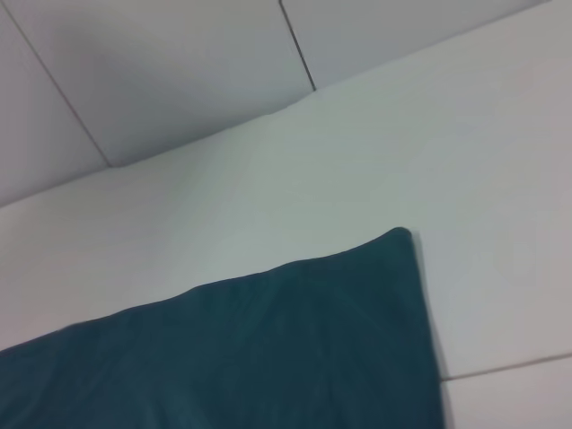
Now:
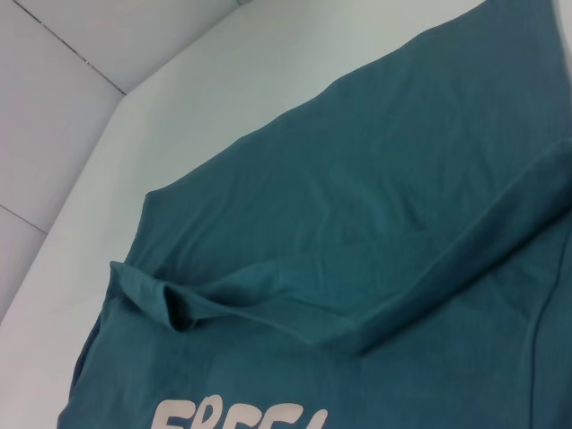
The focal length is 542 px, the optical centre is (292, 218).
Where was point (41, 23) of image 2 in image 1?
out of view
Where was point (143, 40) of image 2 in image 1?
out of view
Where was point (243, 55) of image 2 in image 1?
[101, 221]
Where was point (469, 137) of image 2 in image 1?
[331, 407]
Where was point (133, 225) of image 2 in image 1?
out of view
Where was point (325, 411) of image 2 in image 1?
out of view
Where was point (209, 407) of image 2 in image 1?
out of view
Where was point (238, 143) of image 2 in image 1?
[68, 328]
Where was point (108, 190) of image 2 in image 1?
out of view
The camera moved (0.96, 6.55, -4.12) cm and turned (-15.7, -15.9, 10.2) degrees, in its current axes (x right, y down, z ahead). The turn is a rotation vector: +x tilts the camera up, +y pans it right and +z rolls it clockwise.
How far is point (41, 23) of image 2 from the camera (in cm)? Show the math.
In image 1: out of view, so can't triangulate
Estimated depth ≈ 109.3 cm
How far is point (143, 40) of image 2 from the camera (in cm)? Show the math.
In image 1: out of view, so can't triangulate
Estimated depth ≈ 108.9 cm
